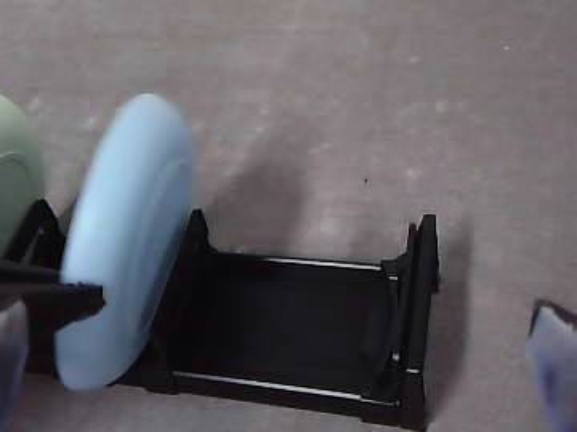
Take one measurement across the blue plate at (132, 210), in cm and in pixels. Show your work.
Physical span ~ 18.2 cm
Opposite edges: (77, 388), (165, 100)
Span in pixels = sqrt((165 - 77)**2 + (388 - 100)**2) = 301 px
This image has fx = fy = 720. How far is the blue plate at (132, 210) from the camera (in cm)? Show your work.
Depth = focal length * physical span / span in pixels = 720 * 18.2 / 301 = 43.5 cm
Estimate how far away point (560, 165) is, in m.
0.594
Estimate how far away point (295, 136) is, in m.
0.672
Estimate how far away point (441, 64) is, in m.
0.703
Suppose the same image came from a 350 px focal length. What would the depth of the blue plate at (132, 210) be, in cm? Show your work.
Depth = focal length * physical span / span in pixels = 350 * 18.2 / 301 = 21.2 cm
